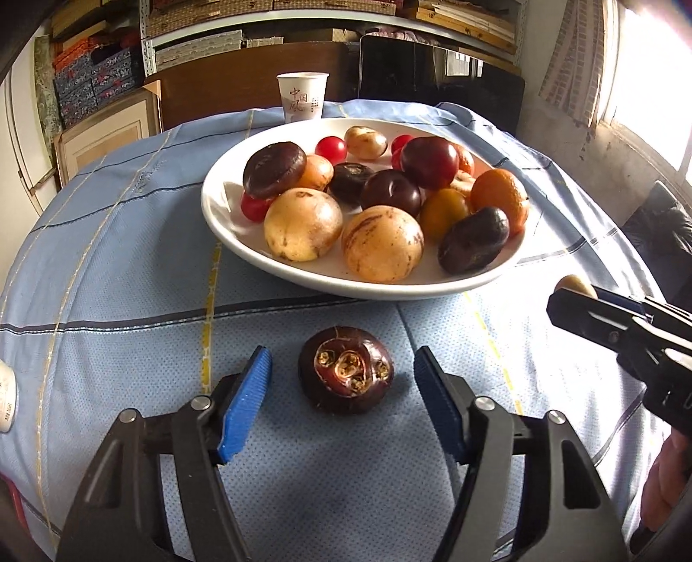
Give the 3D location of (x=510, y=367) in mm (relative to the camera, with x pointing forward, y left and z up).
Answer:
(127, -98, -48)

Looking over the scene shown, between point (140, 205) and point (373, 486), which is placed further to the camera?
point (140, 205)

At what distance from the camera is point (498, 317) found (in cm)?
14.8

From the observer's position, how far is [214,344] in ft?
0.419

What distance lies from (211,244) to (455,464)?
0.661 ft

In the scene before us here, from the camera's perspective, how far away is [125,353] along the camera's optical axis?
11.7 cm

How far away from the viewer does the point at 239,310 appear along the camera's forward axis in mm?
141

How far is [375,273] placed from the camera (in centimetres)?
13.3

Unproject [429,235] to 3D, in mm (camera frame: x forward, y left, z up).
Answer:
(162, -56, 31)

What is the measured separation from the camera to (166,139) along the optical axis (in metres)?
0.335

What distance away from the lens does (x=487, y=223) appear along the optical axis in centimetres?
12.1

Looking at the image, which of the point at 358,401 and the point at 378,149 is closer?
the point at 358,401

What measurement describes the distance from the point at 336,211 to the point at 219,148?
10.21 inches

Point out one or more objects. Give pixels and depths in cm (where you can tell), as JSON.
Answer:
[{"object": "dark purple fruit", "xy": [346, 375], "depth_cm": 10.2}, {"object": "white bowl", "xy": [225, 225]}]

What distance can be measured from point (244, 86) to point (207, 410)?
3.968 ft

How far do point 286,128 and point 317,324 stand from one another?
21.8 centimetres

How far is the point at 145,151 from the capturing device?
310mm
